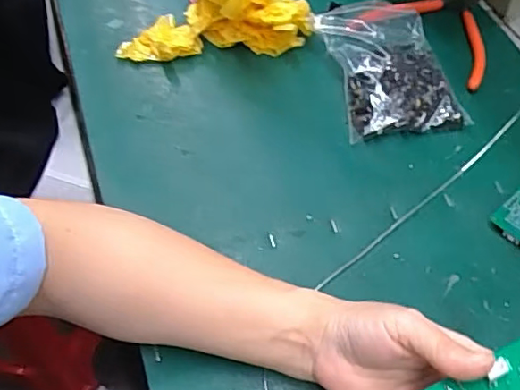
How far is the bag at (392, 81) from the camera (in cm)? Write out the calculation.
Edge pixels: (366, 3), (409, 133)
Real size ≈ 12.0 cm
Size in pixels = √((409 - 366)² + (133 - 3)²) = 137 px
Focal length ≈ 560 px
Depth = focal length · real size / size in pixels = 560 · 12.0 / 137 = 49.1 cm
